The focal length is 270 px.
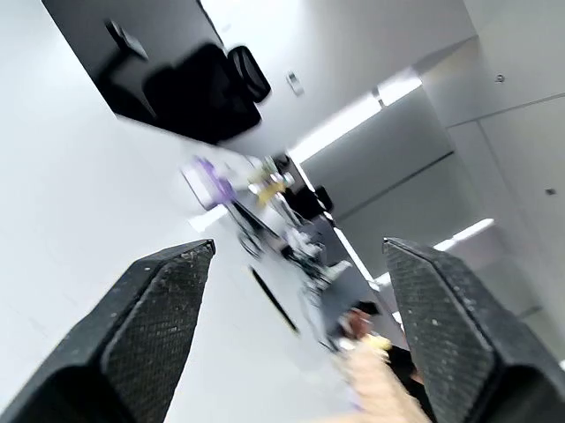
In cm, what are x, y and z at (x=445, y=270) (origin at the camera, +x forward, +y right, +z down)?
(6.5, 3.7, 1.0)

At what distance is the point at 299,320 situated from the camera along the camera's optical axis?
817 millimetres

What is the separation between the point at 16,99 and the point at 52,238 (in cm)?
19.7

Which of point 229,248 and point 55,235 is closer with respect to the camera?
point 55,235

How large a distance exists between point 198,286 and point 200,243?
0.015 meters

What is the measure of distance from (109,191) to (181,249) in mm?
387

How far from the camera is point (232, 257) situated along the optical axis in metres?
0.641

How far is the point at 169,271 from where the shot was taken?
0.070 metres

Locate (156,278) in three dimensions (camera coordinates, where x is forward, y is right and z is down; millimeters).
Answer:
(65, -33, 12)

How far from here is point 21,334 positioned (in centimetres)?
20.8

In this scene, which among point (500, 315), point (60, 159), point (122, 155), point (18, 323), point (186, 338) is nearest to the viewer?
point (500, 315)

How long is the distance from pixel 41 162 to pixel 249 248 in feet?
1.699

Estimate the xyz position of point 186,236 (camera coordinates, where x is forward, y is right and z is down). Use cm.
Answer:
(50.9, -20.0, 1.5)

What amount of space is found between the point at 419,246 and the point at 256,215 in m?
0.831

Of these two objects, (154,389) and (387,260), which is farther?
(387,260)

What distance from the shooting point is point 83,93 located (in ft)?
1.494

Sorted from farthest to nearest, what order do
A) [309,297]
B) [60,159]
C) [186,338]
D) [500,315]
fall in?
[309,297] > [60,159] > [186,338] > [500,315]

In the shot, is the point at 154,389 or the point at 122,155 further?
the point at 122,155

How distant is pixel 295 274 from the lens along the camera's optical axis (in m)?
1.095

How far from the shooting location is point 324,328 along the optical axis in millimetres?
985

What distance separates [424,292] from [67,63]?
0.643 m

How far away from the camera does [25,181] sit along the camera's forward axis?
0.280m

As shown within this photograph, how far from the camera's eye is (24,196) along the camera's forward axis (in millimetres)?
271
